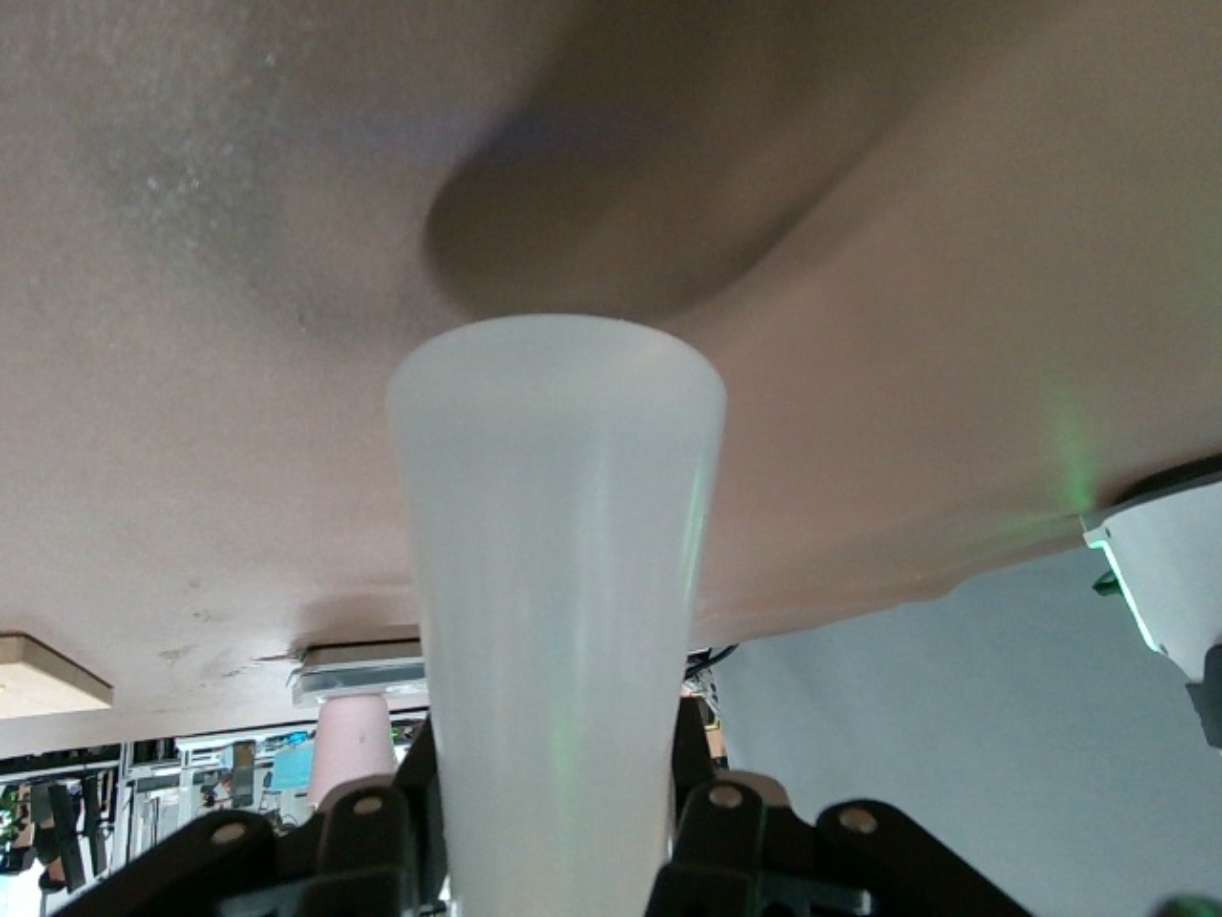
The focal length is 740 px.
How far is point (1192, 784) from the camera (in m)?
1.12
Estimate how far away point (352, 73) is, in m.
0.10
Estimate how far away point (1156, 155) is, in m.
0.14
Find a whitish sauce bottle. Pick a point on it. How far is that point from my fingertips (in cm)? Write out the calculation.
Where the fingertips would meet: pixel (567, 730), depth: about 16.4 cm
Whitish sauce bottle: pixel (554, 574), depth: about 12.1 cm
Ahead = object depth - fingertip depth = 12.1 - 16.4 = -4.3 cm
Right of the fingertips: about 0.1 cm
Down from the fingertips: about -4.1 cm
Distance = sqrt(ahead^2 + right^2 + down^2) = sqrt((-4.3)^2 + 0.1^2 + (-4.1)^2) = 5.9 cm
